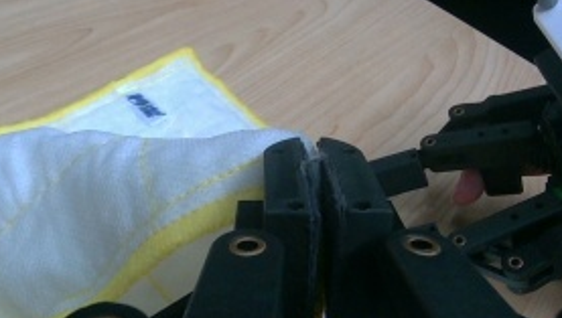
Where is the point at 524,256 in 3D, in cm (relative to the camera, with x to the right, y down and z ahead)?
(9.3, 3.7, 17.0)

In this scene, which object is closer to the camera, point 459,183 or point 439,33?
point 459,183

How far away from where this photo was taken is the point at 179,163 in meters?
0.139

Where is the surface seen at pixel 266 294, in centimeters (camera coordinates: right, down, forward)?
(-0.2, 1.9, 6.1)

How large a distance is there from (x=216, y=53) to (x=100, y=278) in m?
0.191

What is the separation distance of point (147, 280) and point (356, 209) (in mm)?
75

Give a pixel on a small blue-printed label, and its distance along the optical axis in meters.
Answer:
(141, 102), 0.250 meters

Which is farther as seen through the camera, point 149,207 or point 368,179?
point 149,207

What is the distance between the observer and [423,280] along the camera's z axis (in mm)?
64

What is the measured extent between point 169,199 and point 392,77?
242 millimetres

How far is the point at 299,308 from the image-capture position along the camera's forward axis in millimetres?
81

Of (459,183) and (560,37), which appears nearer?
(560,37)

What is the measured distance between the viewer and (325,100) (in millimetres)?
295

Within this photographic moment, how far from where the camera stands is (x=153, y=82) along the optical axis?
0.861 ft

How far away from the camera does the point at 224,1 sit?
0.342 meters

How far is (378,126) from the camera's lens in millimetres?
292

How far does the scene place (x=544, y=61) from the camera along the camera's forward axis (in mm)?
174

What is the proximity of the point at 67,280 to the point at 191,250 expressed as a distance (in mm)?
56
